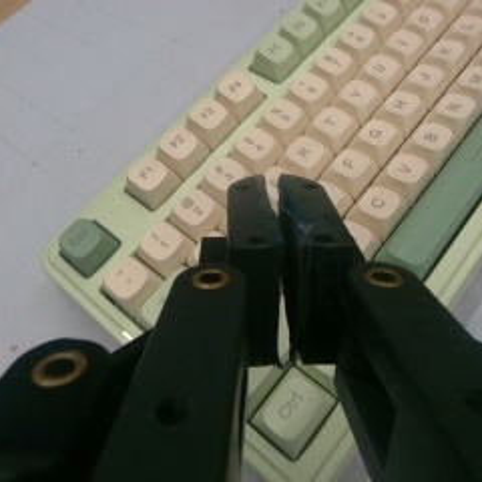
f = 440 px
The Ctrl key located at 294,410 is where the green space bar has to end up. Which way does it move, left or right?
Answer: left
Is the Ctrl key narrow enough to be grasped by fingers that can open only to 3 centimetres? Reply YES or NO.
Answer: YES
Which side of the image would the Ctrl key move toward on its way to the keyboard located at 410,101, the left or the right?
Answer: right
